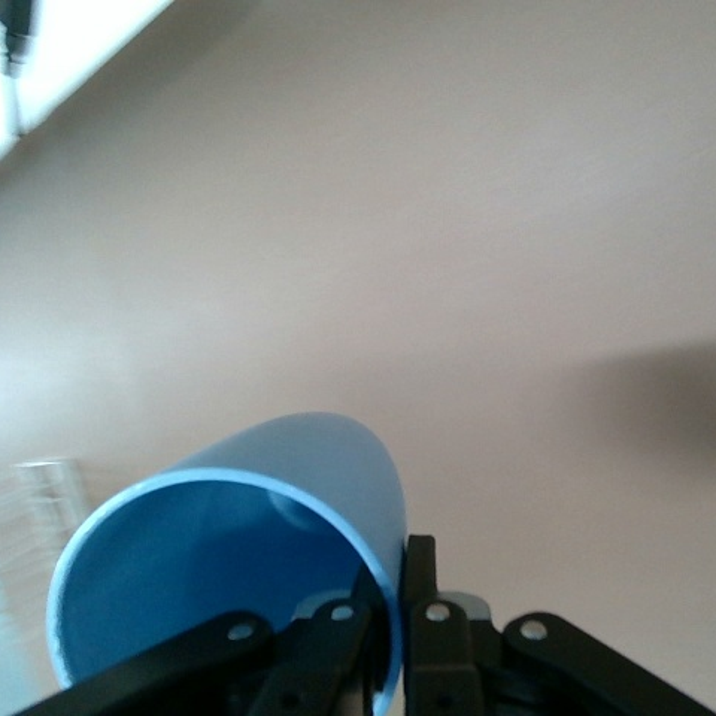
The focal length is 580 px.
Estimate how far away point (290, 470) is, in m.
0.14
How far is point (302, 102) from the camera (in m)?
0.42
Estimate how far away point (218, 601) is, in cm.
18.9
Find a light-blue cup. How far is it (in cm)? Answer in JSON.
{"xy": [266, 522], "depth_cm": 22.0}
